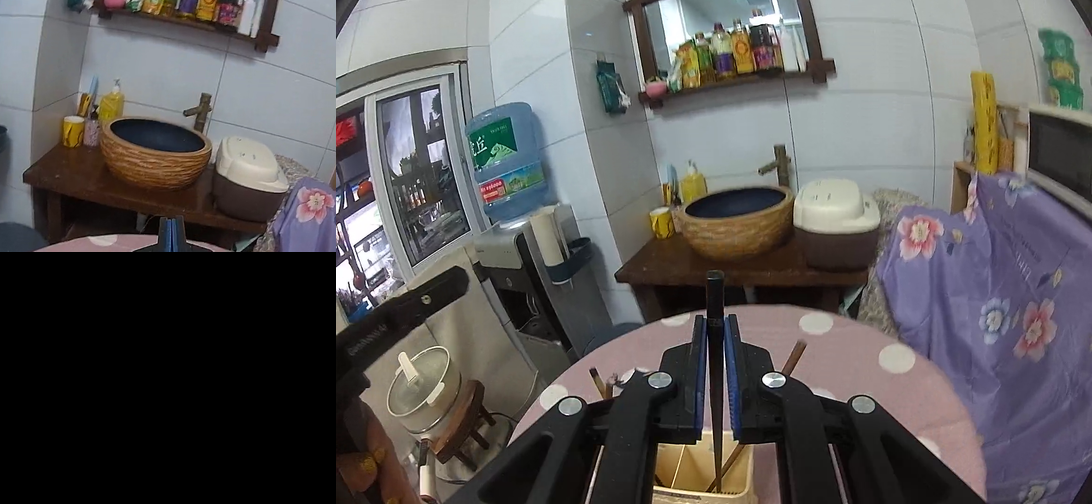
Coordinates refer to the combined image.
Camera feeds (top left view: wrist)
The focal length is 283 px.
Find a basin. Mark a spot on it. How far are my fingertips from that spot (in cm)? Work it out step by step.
Where the fingertips would meet: pixel (171, 226), depth ≈ 13.1 cm
Basin: pixel (157, 156), depth ≈ 80.5 cm
Ahead = object depth − fingertip depth = 80.5 − 13.1 = 67.4 cm
Right of the fingertips ≈ -4.1 cm
Down from the fingertips ≈ -2.3 cm
Distance = √(ahead² + right² + down²) = √(67.4² + (-4.1)² + (-2.3)²) = 67.6 cm
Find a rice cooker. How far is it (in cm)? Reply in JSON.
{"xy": [246, 180], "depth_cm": 75.9}
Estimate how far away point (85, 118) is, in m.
1.092
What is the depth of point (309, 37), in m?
1.056
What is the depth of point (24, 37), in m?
0.726
